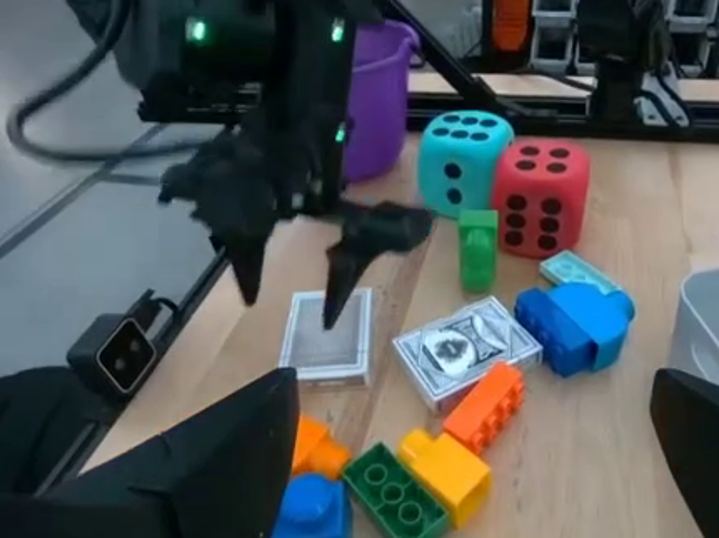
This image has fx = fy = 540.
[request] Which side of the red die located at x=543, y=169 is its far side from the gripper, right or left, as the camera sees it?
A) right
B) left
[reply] A)
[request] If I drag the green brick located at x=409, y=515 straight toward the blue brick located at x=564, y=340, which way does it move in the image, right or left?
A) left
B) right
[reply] B)
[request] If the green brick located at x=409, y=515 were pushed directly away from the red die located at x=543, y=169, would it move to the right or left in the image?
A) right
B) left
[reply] B)
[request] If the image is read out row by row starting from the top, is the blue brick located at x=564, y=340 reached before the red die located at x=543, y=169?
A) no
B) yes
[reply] A)
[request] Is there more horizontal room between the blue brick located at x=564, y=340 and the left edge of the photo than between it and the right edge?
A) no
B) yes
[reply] B)
